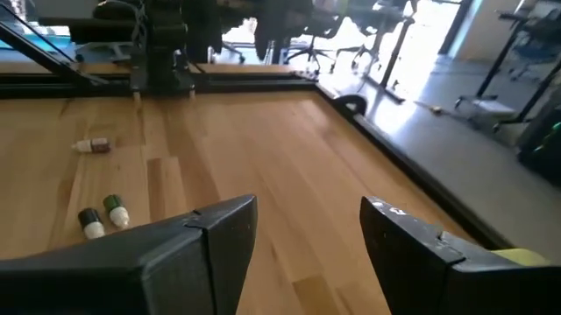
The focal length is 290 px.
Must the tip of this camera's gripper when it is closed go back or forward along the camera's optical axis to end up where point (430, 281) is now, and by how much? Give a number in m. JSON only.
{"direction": "back", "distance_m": 0.045}

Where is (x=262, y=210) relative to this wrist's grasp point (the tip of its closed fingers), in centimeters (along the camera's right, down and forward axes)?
(-4.3, 5.4, 27.6)

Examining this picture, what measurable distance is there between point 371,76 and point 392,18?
100.3cm

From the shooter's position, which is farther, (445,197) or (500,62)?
(500,62)

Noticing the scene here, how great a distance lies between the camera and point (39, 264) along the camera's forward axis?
0.141 feet

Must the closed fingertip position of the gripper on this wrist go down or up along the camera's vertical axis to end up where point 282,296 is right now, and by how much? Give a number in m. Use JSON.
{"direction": "down", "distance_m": 0.125}

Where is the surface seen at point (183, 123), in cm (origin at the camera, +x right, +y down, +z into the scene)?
(-19.0, -6.2, 52.6)

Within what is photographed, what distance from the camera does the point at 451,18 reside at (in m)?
4.140

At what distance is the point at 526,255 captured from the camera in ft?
0.988

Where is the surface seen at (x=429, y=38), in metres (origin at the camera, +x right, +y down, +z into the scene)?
(2.152, -1.791, 4.231)

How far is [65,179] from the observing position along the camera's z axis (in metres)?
0.372

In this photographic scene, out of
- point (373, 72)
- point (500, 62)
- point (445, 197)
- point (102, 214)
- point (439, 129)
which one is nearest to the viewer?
point (102, 214)

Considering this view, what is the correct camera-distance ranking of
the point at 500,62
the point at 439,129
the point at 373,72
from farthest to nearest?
the point at 373,72 → the point at 500,62 → the point at 439,129

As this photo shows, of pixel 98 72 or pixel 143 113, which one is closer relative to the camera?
pixel 143 113

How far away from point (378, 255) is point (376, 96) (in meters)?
3.230

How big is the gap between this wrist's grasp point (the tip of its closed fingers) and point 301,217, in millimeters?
284

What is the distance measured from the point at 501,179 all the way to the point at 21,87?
266.1 centimetres

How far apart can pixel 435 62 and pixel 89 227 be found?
5064 mm

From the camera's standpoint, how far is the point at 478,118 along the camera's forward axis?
2895 mm

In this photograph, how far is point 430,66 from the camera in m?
4.200

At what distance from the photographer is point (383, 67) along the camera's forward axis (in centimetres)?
361.7

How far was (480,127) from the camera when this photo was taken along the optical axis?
2.835 metres

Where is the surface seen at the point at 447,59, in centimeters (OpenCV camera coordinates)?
(264.7, -160.3, 463.8)

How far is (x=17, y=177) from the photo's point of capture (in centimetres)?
36.3

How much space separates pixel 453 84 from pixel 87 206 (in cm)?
425.5

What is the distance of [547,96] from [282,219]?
3.392 meters
